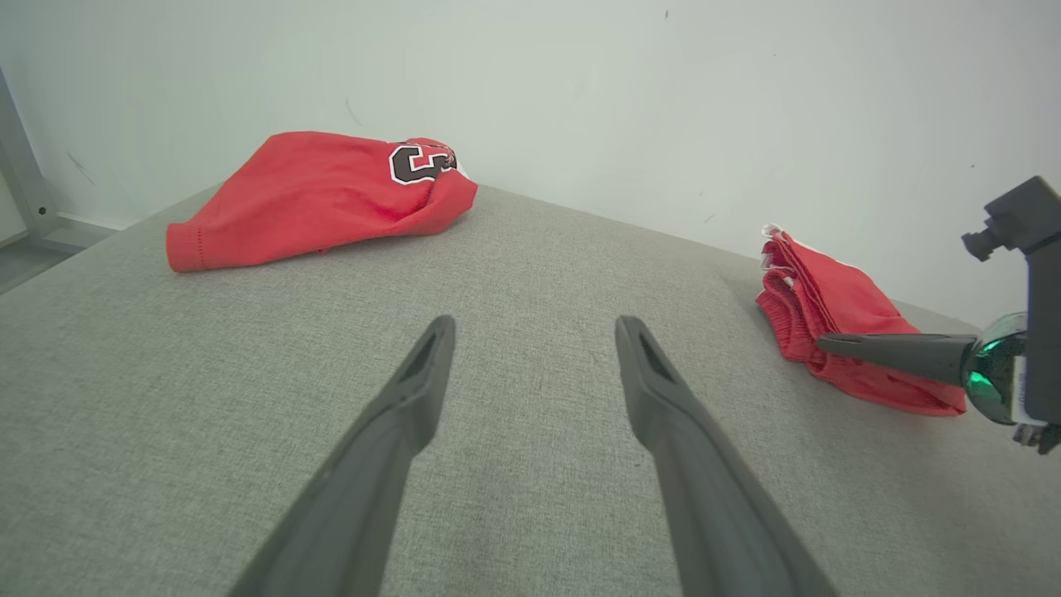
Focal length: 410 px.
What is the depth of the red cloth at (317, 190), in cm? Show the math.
True size ≈ 18.7 cm
Edge pixels: (200, 210), (456, 167)
Size in pixels = √((456 - 200)² + (210 - 167)²) = 260 px
Distance from the camera = focal length · true size / size in pixels = 410 · 18.7 / 260 = 29.5 cm
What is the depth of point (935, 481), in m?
0.246
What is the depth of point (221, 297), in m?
0.232
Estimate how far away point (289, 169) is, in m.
0.312
